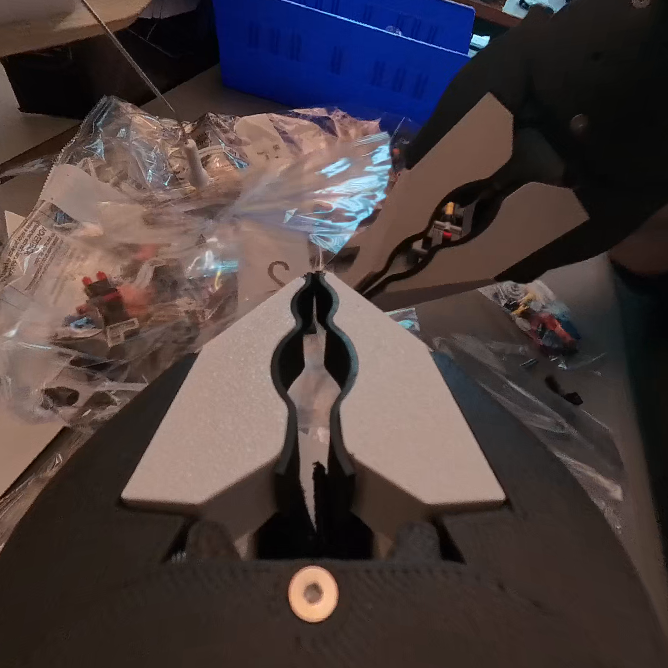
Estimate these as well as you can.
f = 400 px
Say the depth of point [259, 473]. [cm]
6.9 centimetres.
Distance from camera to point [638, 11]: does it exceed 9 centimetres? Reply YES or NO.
YES.
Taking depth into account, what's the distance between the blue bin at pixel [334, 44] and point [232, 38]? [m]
0.115 metres.
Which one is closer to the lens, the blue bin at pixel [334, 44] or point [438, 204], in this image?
Point [438, 204].
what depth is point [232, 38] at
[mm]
414 millimetres.
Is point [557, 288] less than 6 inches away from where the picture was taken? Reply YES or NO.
NO.
